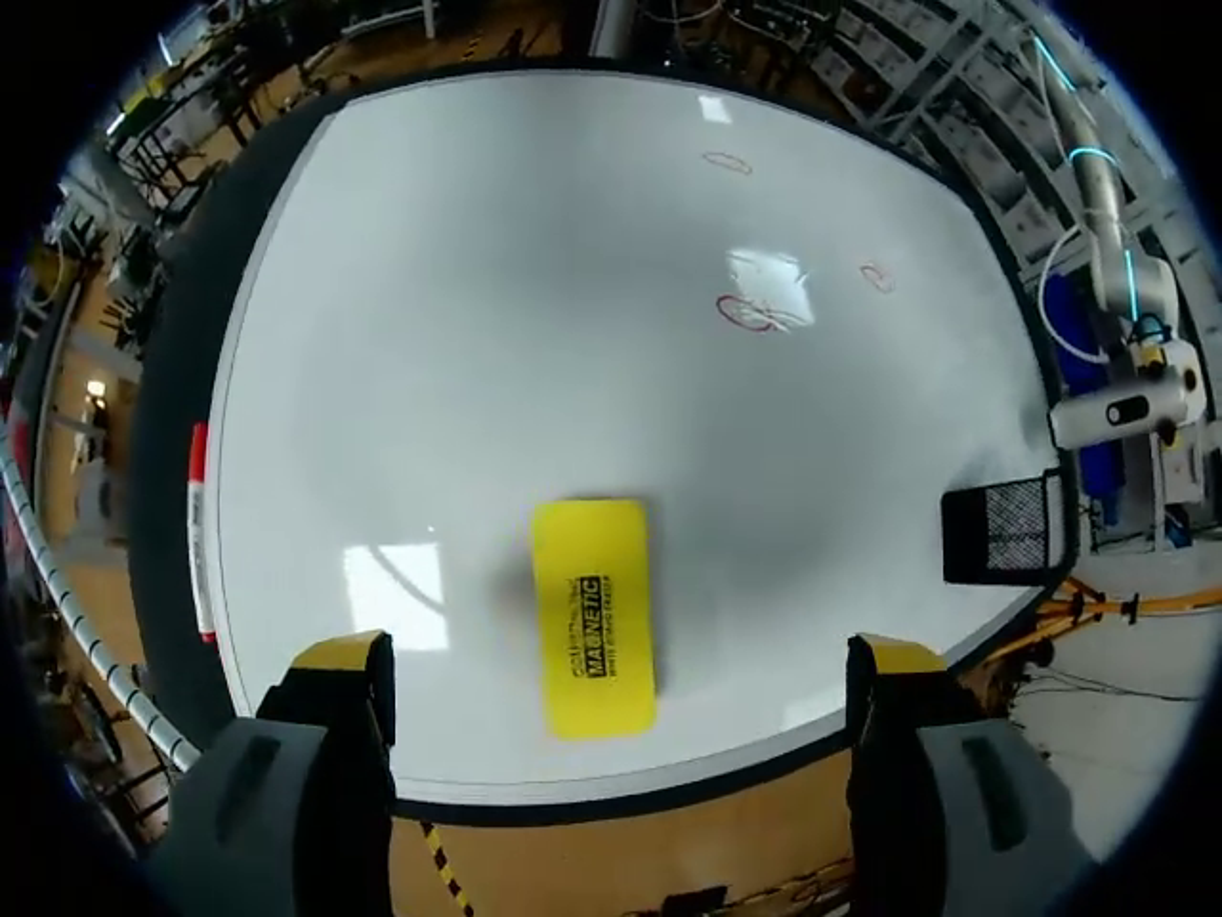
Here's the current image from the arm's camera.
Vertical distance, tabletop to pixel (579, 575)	2.5 centimeters
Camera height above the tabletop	19.3 centimeters
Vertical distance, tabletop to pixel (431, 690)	0.0 centimeters
